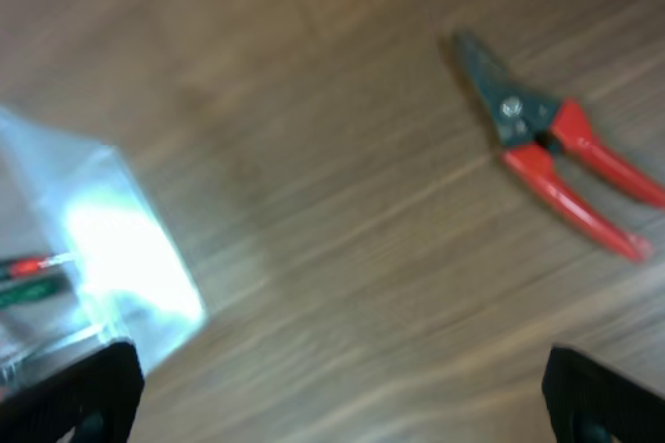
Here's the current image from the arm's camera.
How far left or right of the fingertips is the pliers @ [541, 121]?
Answer:
Right by 117 mm
Would moving the gripper 300 mm in its pointing direction leave it still before the pliers @ [541, 121]? Answer yes or no.
Answer:
No
